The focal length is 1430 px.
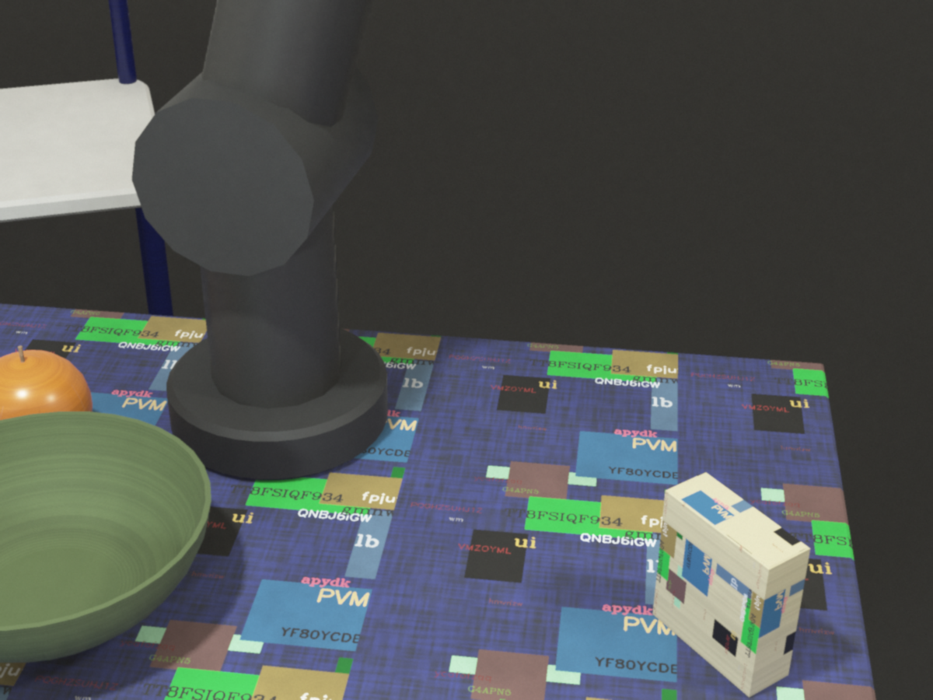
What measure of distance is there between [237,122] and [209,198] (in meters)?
0.050

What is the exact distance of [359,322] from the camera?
2526 millimetres

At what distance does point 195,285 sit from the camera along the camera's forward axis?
263.5 centimetres

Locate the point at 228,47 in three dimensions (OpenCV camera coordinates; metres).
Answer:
(-0.122, -0.155, 0.733)

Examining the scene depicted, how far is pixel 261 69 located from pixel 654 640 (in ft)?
1.163

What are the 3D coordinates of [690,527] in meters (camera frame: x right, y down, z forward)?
(0.109, 0.087, 0.697)

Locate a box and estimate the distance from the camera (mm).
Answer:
[729, 582], 683 mm

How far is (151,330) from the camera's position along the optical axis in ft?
3.237

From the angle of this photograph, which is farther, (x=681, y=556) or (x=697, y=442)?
(x=697, y=442)

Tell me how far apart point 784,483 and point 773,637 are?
17.5 cm

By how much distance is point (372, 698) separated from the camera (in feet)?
2.285

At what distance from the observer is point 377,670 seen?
2.338ft

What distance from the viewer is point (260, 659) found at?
0.718 metres

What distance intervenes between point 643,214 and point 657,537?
2141 millimetres

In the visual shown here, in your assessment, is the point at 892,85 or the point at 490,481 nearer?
the point at 490,481

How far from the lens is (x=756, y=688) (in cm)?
69.8

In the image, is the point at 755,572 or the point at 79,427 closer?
the point at 755,572

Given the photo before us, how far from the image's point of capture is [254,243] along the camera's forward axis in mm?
767
